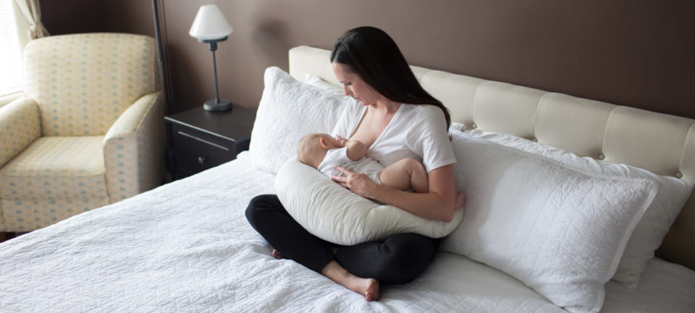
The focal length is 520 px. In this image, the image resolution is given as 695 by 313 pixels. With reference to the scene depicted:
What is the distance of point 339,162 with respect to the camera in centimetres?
161

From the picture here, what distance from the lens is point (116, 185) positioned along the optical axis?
7.82 ft

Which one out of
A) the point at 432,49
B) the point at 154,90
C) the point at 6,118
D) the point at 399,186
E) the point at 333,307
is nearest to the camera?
the point at 333,307

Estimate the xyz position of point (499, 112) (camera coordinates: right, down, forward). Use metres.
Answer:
(0.53, -0.15, 1.83)

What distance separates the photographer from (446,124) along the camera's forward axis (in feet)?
5.12

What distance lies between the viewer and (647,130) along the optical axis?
1517 millimetres

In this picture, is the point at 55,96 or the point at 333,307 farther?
the point at 55,96

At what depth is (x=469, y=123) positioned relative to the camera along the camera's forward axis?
1929 mm

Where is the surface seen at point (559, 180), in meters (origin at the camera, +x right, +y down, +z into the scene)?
(0.56, 0.06, 1.39)

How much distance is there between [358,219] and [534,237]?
46cm

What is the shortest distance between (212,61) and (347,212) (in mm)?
1890

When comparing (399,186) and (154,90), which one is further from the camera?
(154,90)

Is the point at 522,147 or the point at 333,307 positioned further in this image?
the point at 522,147

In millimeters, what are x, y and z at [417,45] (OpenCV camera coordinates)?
(289, -457, 2154)

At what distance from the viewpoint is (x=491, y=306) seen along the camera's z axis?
1.29 metres

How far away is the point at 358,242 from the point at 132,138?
1415 millimetres

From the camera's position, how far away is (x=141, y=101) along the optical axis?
2.78 meters

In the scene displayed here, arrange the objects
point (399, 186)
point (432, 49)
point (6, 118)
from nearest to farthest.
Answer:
point (399, 186)
point (432, 49)
point (6, 118)

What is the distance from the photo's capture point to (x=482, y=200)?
1496mm

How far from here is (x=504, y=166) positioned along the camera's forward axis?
1.49 meters

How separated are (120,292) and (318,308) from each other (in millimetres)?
510

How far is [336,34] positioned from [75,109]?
1.51 meters

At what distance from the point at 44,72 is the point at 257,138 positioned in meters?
1.57
